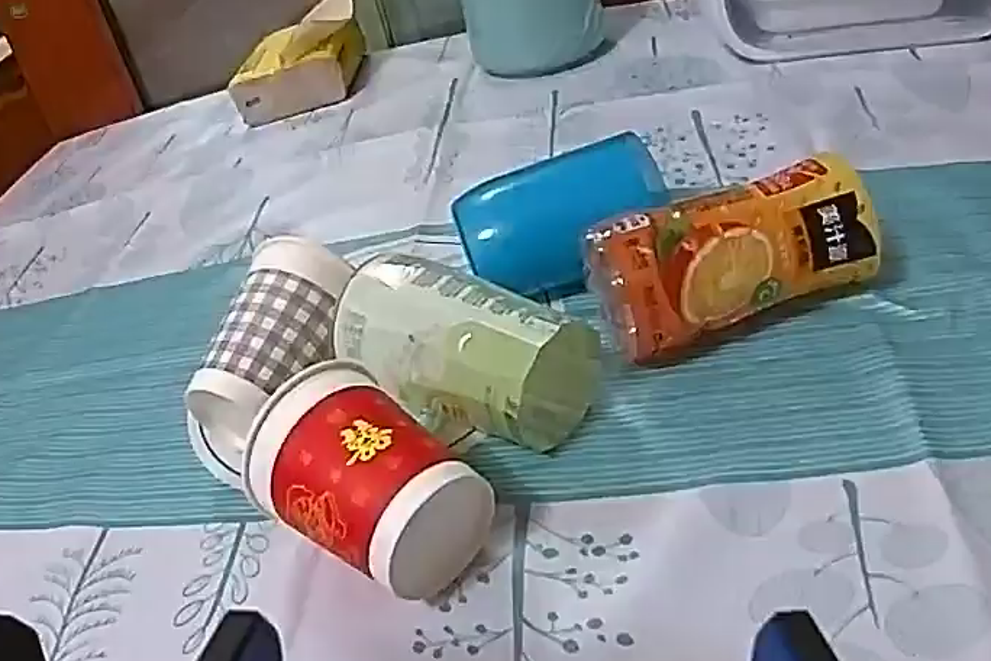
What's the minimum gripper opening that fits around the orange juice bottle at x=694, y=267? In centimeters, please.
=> 5.5 cm
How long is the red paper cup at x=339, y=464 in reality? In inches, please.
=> 3.8 in
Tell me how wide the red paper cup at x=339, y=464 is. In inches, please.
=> 2.2 in
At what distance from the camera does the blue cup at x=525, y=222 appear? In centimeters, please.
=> 42.0 cm
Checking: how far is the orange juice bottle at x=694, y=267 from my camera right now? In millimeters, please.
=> 361 mm
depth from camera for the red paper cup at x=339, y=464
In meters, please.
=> 0.307 m
